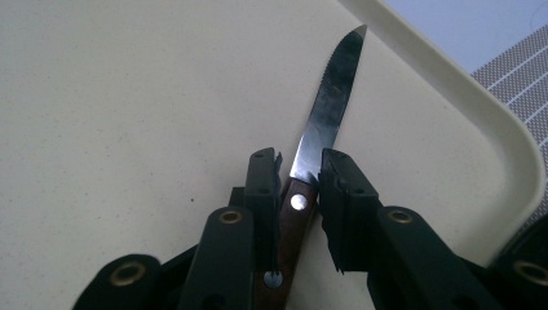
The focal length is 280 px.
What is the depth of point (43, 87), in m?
0.120
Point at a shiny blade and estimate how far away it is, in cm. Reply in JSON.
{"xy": [318, 137], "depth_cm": 11.3}
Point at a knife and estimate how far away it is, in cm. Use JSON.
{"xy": [273, 280], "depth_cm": 8.2}
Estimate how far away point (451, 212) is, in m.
0.120
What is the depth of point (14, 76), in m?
0.120
